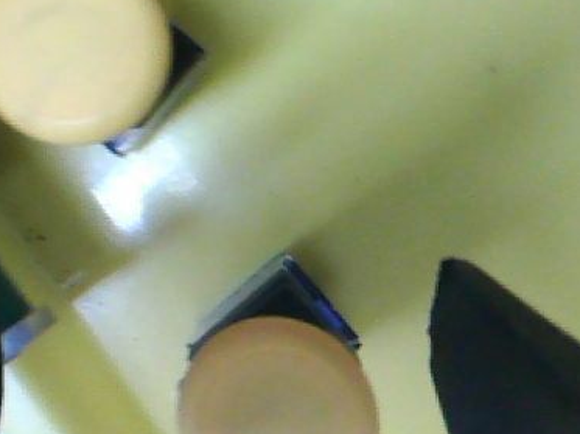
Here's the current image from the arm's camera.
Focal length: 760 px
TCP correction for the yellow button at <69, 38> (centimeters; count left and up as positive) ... [+3.0, +3.4]
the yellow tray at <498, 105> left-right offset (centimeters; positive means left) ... -7.6
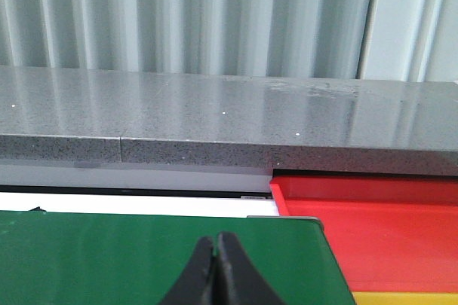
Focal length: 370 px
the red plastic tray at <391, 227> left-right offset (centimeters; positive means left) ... -23.0
